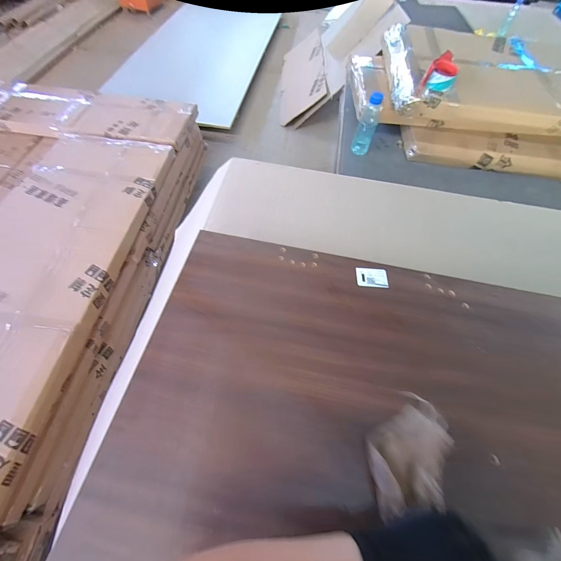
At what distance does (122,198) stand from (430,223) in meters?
1.206

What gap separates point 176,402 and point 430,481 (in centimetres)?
36.2

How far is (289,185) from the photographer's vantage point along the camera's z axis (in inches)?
29.67

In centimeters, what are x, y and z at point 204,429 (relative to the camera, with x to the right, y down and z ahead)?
(-11.1, 21.7, 37.8)

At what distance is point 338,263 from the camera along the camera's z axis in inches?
20.67

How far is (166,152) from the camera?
1.254m

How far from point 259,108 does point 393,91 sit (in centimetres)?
145.4

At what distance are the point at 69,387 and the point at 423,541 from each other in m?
1.069

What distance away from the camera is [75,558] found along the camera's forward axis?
0.991ft

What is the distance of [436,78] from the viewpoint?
81.7 centimetres

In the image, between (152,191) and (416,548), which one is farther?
(152,191)

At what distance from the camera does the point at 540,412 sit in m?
0.411

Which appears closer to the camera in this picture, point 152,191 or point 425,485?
point 425,485

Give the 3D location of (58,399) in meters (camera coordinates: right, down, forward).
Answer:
(-0.732, 0.392, 0.854)

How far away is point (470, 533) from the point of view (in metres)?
0.315

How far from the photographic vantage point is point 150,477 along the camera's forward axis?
1.117ft

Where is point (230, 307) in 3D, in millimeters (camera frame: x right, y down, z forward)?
(-90, 48, 463)

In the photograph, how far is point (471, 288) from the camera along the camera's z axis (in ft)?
1.628

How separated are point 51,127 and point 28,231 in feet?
2.137

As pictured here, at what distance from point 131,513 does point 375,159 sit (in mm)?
1094

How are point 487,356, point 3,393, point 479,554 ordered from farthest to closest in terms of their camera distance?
point 3,393
point 487,356
point 479,554

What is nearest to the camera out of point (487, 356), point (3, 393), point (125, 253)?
point (487, 356)

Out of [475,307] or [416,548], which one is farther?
[475,307]
